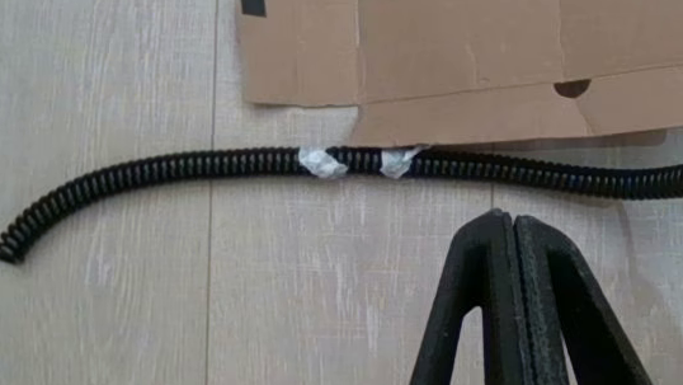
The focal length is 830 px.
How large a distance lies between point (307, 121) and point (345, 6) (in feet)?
0.293

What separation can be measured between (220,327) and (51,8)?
0.884 feet

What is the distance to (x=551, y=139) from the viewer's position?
1.972ft

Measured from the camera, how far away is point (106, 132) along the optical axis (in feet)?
2.122

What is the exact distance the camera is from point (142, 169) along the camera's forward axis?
2.053 feet

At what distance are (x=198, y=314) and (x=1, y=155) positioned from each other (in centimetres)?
19.0

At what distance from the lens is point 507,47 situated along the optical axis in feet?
1.892

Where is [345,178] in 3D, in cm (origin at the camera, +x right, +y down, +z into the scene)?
(0.5, -1.0, 62.4)

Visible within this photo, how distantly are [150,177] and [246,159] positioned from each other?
72 mm

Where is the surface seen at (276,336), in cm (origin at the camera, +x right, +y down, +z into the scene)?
(-4.8, 10.8, 62.1)

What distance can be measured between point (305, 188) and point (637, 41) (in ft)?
0.851

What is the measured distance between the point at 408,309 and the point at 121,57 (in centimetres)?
28.5

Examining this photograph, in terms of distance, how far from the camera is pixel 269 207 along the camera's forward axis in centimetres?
62.9

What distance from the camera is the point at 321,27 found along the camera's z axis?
0.632 m

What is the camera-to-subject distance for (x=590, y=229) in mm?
597

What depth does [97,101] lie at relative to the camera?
64.9cm

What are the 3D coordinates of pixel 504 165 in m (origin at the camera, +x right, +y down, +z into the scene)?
(0.119, -0.020, 0.591)

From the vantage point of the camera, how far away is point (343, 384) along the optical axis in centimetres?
61.3
